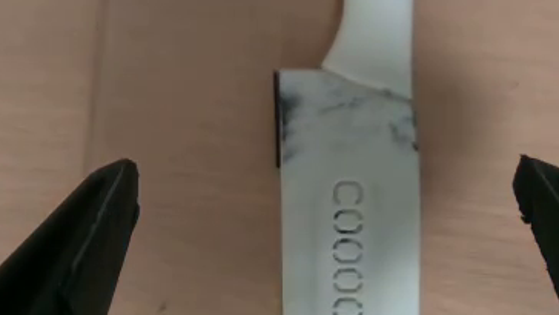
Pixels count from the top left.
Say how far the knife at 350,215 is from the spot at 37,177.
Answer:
0.112 m
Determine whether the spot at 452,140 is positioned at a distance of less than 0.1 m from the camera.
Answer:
no
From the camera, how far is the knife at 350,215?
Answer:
0.167 m
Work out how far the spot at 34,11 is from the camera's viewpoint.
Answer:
0.190 m
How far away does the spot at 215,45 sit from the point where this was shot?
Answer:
0.189 m
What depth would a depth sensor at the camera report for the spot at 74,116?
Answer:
0.184 m
